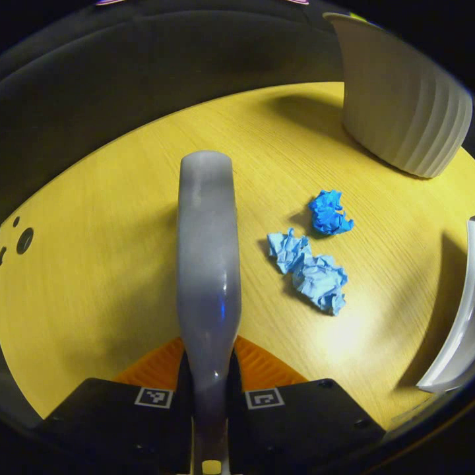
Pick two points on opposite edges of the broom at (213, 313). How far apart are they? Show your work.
Actual size ≈ 3.3 cm
Edges: (177, 313), (241, 313)
Size in the image = 241 - 177 = 64 px
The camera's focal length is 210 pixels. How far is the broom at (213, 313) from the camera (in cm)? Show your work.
Distance from the camera = focal length * actual size / size in the image = 210 * 3.3 / 64 = 10.8 cm
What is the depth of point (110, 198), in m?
0.224
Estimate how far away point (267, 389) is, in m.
0.066
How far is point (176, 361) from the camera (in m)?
0.098
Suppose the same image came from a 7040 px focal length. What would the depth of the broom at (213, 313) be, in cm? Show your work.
Distance from the camera = focal length * actual size / size in the image = 7040 * 3.3 / 64 = 363.0 cm
